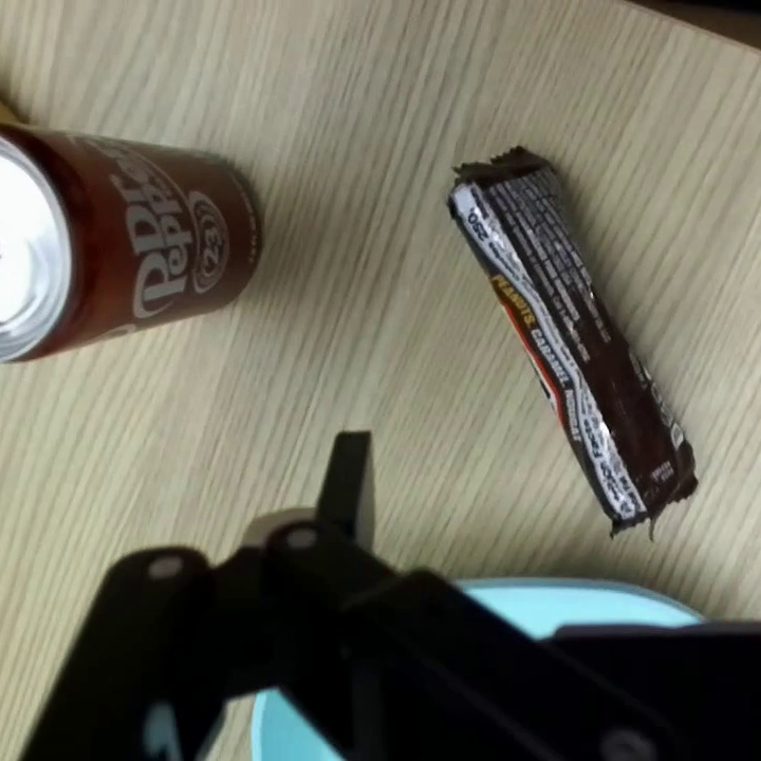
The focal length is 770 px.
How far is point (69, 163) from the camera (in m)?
0.179
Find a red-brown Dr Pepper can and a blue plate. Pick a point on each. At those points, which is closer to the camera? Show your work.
Red-brown Dr Pepper can: pixel (60, 239), depth ≈ 17.3 cm
Blue plate: pixel (539, 604), depth ≈ 26.2 cm
Comparison: 17.3 < 26.2
Closer: red-brown Dr Pepper can
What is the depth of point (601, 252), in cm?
25.0
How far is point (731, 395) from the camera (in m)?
0.252
